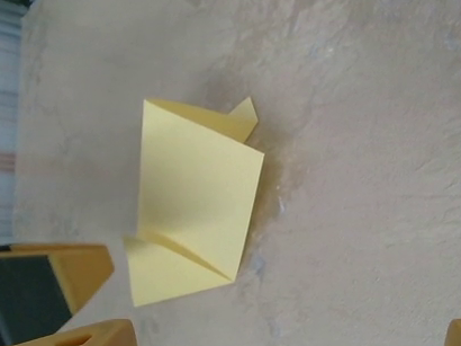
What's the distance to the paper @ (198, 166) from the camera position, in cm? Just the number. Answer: 29.5
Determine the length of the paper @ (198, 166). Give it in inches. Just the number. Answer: 5.6
